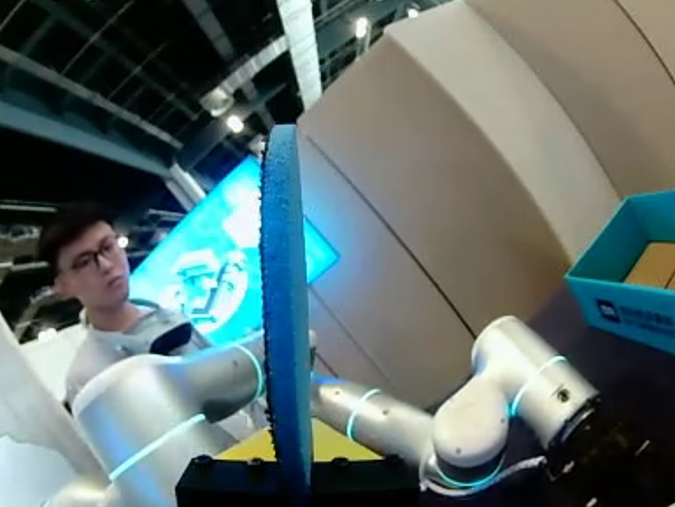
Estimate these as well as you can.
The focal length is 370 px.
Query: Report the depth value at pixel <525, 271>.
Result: 68.5 in
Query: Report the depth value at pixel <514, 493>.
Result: 18.4 in
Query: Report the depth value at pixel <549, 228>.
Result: 62.4 in
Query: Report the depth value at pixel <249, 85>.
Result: 266.5 in
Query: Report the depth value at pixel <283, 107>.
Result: 310.5 in
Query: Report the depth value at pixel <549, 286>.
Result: 67.3 in
